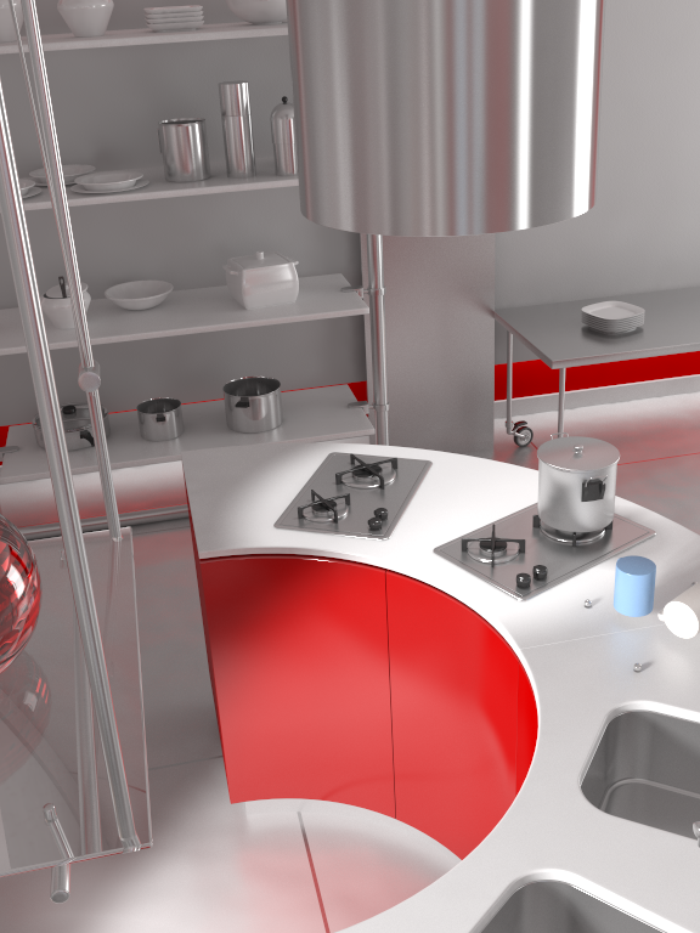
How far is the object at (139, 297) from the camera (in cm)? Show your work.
Edge pixels: (105, 295), (173, 289)
Actual span ≈ 27.3 cm
Span in pixels = sqrt((173 - 105)^2 + (295 - 289)^2) = 68 px
Focal length ≈ 1080 px
Depth = focal length * actual span / span in pixels = 1080 * 27.3 / 68 = 433.6 cm
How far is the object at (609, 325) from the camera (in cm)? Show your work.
Edge pixels: (583, 325), (643, 325)
Actual span ≈ 25.2 cm
Span in pixels = 643 - 583 = 60 px
Depth = focal length * actual span / span in pixels = 1080 * 25.2 / 60 = 453.6 cm
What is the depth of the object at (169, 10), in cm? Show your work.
Edge pixels: (144, 11), (202, 8)
Actual span ≈ 20.6 cm
Span in pixels = sqrt((202 - 144)^2 + (11 - 8)^2) = 58 px
Depth = focal length * actual span / span in pixels = 1080 * 20.6 / 58 = 383.6 cm
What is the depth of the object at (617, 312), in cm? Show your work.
Edge pixels: (581, 308), (644, 312)
Actual span ≈ 26.5 cm
Span in pixels = sqrt((644 - 581)^2 + (312 - 308)^2) = 63 px
Depth = focal length * actual span / span in pixels = 1080 * 26.5 / 63 = 454.3 cm
